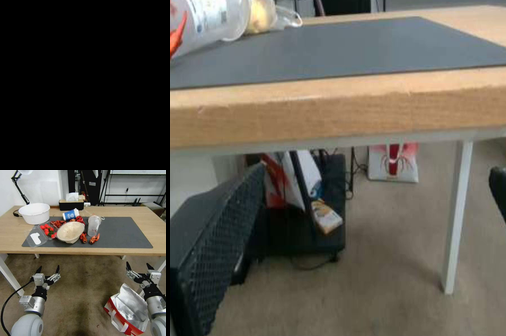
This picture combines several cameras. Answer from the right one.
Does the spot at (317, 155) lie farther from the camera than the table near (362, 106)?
yep
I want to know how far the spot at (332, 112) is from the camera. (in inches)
It's about 6 in away.
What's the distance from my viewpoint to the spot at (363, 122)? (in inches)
I'd estimate 6 in.
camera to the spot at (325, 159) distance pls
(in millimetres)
It's roughly 1619 mm from the lens.
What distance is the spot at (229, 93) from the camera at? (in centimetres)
Looks like 17 cm.
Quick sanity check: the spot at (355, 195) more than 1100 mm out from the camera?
yep
